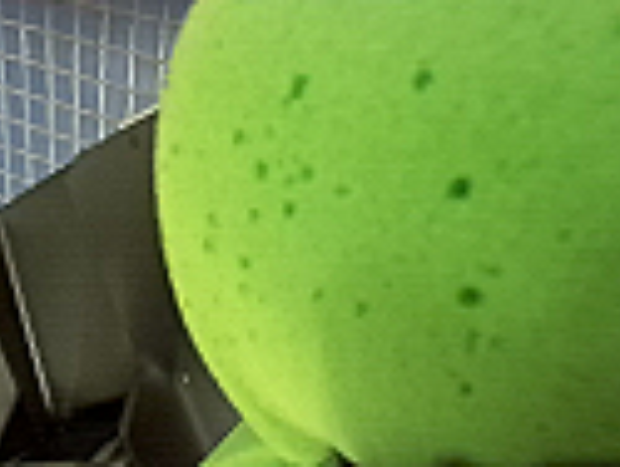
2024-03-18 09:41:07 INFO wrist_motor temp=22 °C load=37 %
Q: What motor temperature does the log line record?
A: 22 °C
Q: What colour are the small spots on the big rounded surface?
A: dark green
Q: the depth at the surface at (111, 360) in centimetres?
A: It's 42.3cm away.
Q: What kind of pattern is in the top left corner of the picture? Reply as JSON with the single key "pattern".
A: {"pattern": "grid"}
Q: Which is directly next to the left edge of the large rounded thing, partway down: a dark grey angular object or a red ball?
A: a dark grey angular object
Q: Going by depth from the camera, is the spot at (22, 81) the nearer one relative to the spot at (71, 280)?
A: no
